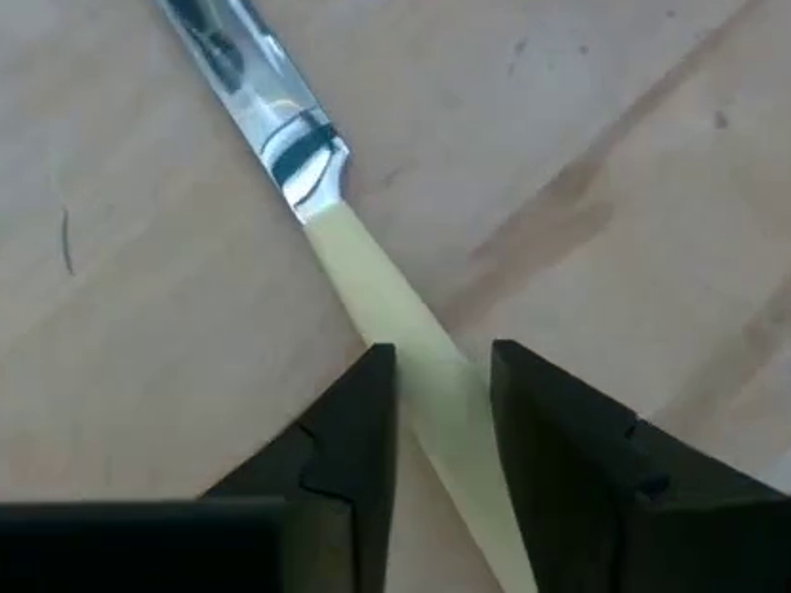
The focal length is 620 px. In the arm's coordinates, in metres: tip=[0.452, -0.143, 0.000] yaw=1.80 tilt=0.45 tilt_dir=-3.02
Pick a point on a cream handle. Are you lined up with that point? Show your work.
Cream handle: pixel (374, 279)
Going straight down, the gripper lands at: (437, 363)
Gap right in the picture ~ -0.012 m
Gap up in the picture ~ 0.015 m
Picture right, in the arm's axes = (cos(yaw), sin(yaw)) = (cos(1.80), sin(1.80)) = (-0.227, 0.974)
Picture up, in the arm's axes = (-sin(yaw), cos(yaw)) = (-0.974, -0.227)
Move = gap right * picture right + gap up * picture up = -0.012 * (-0.227, 0.974) + 0.015 * (-0.974, -0.227) = (-0.012, -0.015) m
Target = tip + move = (0.452, -0.143) + (-0.012, -0.015) = (0.440, -0.158) m
Distance to move = sqrt((-0.012)**2 + (-0.015)**2) = 0.019 m
Lined up (within 0.02 m)? 0.019 < 0.02, so yes
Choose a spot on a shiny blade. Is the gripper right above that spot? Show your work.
Shiny blade: pixel (214, 21)
Going straight down, the gripper lands at: (437, 363)
Gap right in the picture ~ -0.042 m
Gap up in the picture ~ 0.064 m
Picture right, in the arm's axes = (cos(yaw), sin(yaw)) = (cos(1.80), sin(1.80)) = (-0.227, 0.974)
Picture up, in the arm's axes = (-sin(yaw), cos(yaw)) = (-0.974, -0.227)
Move = gap right * picture right + gap up * picture up = -0.042 * (-0.227, 0.974) + 0.064 * (-0.974, -0.227) = (-0.053, -0.055) m
Target = tip + move = (0.452, -0.143) + (-0.053, -0.055) = (0.399, -0.198) m
Distance to move = sqrt((-0.053)**2 + (-0.055)**2) = 0.076 m
Lined up (within 0.02 m)? 0.076 >= 0.02, so no
